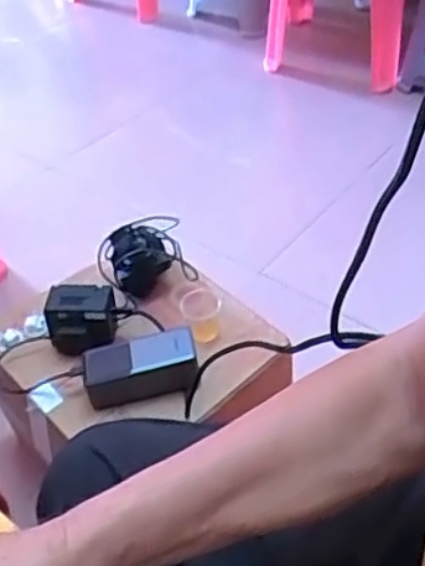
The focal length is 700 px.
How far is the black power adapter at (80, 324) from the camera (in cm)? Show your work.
Edges: (44, 318), (116, 318)
Physical size ~ 9.0 cm
Size in pixels = 116 - 44 = 72 px
Distance = focal length * physical size / size in pixels = 700 * 9.0 / 72 = 87.5 cm
